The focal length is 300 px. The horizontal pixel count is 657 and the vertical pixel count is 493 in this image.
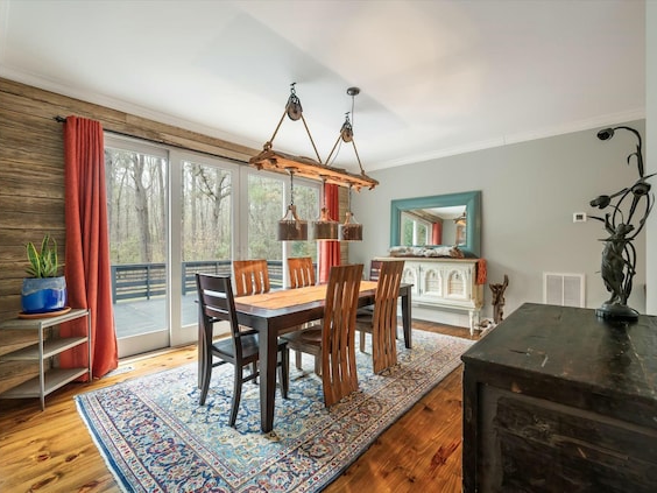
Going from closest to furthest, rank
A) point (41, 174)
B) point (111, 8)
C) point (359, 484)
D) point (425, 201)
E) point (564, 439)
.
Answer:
point (564, 439), point (359, 484), point (111, 8), point (41, 174), point (425, 201)

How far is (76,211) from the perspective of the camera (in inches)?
103

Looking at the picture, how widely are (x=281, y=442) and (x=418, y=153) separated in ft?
13.2

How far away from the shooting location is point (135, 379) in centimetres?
264

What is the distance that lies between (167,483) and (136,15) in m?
2.55

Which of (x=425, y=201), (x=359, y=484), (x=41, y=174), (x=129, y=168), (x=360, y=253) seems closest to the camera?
(x=359, y=484)

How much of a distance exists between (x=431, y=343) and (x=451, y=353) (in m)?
0.35

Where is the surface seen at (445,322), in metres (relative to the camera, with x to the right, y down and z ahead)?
(1.72, 1.10, 4.34)

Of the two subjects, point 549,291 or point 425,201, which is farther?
point 425,201

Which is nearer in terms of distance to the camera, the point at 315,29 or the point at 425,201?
the point at 315,29

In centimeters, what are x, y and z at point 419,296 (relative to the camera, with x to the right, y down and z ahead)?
(131, 71, 423)

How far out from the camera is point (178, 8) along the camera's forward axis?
1780mm

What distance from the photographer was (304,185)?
4.87m

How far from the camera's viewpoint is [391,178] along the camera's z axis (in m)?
4.91

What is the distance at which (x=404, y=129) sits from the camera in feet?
11.6

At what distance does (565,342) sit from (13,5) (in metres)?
3.08

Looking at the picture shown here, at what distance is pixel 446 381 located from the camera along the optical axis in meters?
2.53

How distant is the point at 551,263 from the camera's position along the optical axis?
3.45 meters

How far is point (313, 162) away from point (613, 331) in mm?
1959

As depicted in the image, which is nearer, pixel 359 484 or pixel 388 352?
pixel 359 484

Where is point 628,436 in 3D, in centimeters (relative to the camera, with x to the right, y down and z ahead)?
(57, 36, 55)

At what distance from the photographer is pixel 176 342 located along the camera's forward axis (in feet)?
11.3

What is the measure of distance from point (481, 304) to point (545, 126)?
2252 mm
